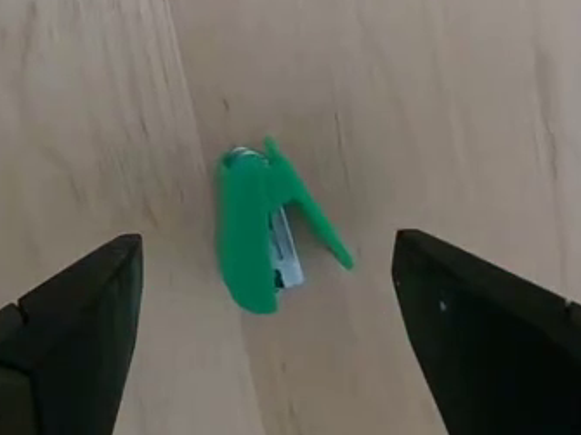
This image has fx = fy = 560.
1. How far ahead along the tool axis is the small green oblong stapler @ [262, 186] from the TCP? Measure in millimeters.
Something like 26 millimeters.
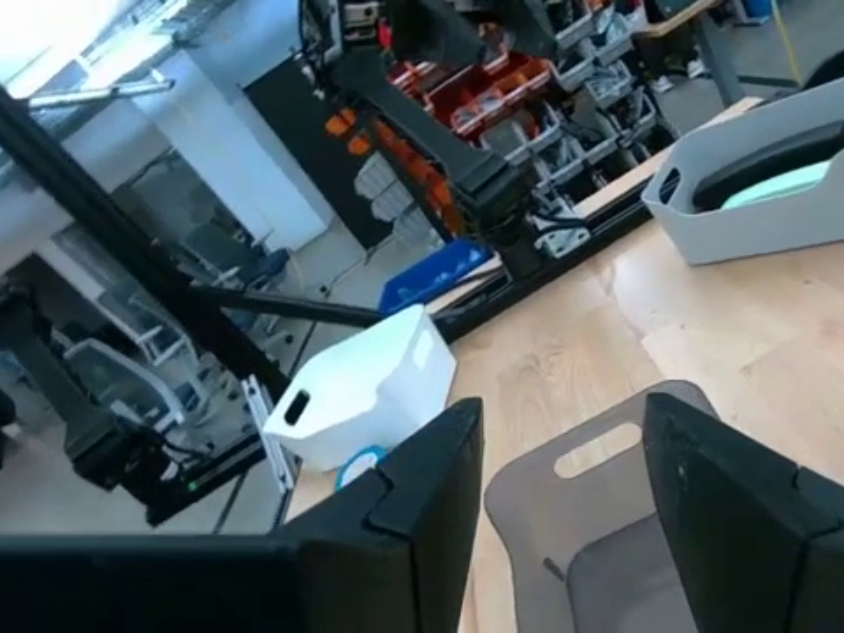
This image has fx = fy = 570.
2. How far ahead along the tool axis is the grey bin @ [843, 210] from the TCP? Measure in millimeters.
Something like 343 millimeters.
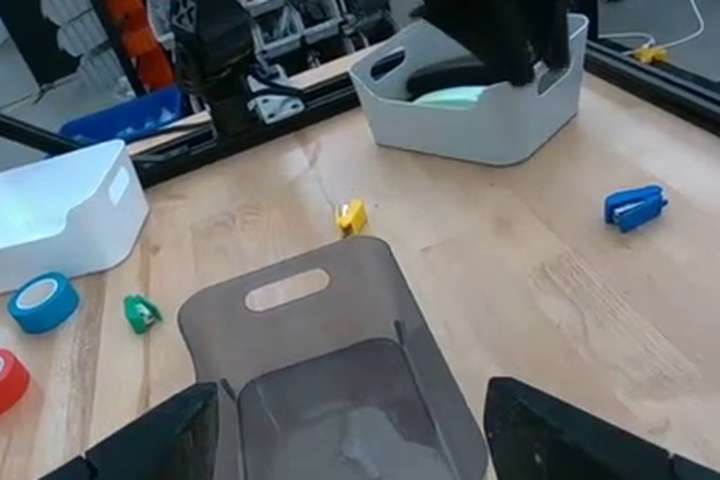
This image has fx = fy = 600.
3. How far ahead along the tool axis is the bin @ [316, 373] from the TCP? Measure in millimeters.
Something like 272 millimeters.
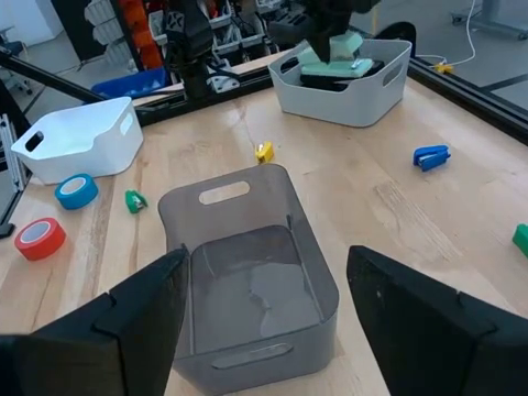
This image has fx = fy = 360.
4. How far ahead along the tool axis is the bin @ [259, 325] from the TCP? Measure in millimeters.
Something like 171 millimeters.
